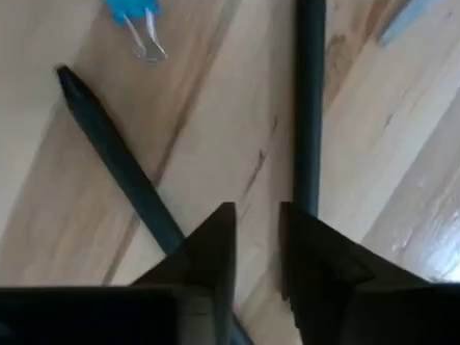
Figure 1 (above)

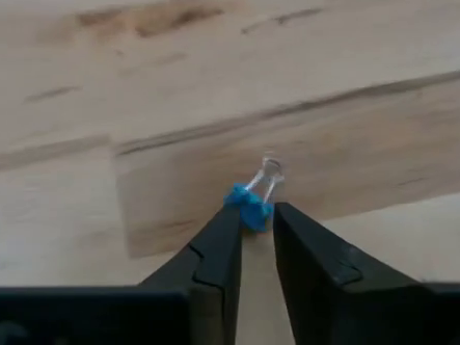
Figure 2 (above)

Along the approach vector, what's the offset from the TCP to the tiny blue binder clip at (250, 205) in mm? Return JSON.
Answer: {"answer_mm": 5}
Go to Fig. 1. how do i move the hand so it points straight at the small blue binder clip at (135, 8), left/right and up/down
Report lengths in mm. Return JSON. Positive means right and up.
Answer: {"right_mm": -41, "up_mm": 63}
